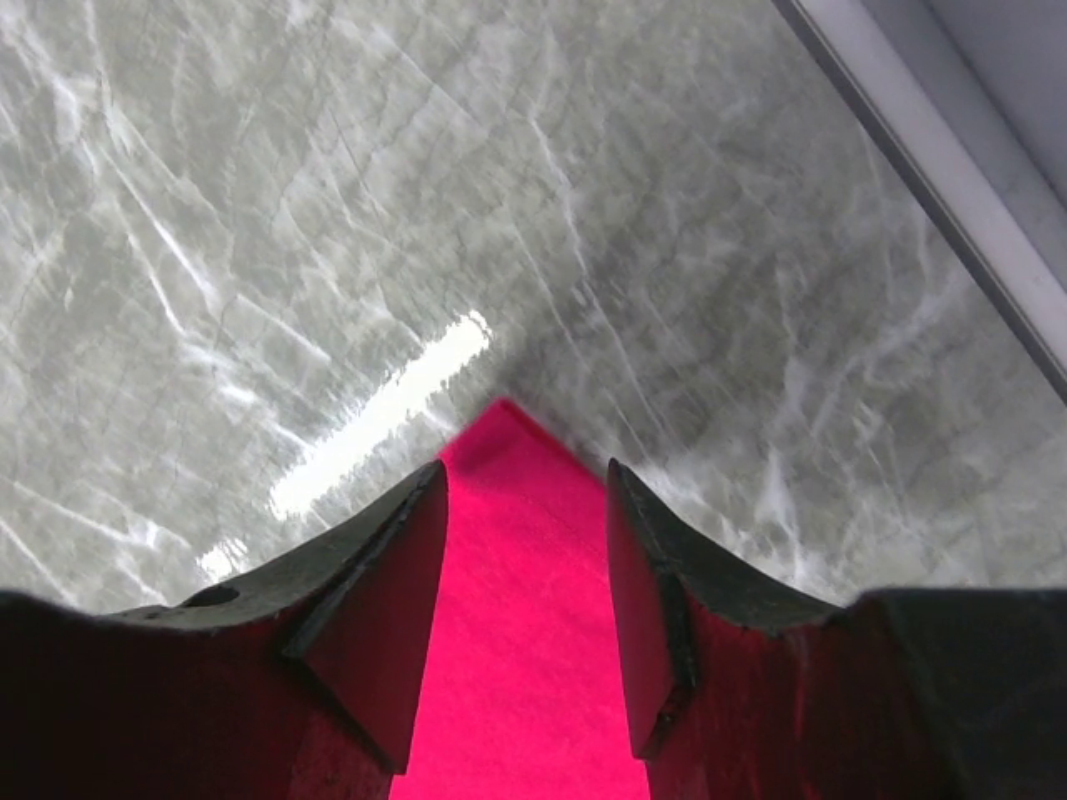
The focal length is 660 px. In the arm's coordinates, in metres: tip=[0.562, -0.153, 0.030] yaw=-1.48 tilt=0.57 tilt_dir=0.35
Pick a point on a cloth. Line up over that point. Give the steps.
Cloth: pixel (520, 720)
Spot straight below the gripper: (533, 457)
Error right in the picture ≈ -0.005 m
Error up in the picture ≈ -0.084 m
Picture right, in the arm's axes = (cos(yaw), sin(yaw)) = (cos(-1.48), sin(-1.48)) = (0.091, -0.996)
Picture up, in the arm's axes = (-sin(yaw), cos(yaw)) = (0.996, 0.091)
Move = error right · picture right + error up · picture up = -0.005 · (0.091, -0.996) + (-0.084) · (0.996, 0.091) = (-0.084, -0.003) m
New position = tip + move = (0.562, -0.153) + (-0.084, -0.003) = (0.478, -0.156) m
Distance to move = √((-0.084)² + (-0.003)²) = 0.084 m
Already lined up (within 0.02 m)? 0.084 ≥ 0.02, so no
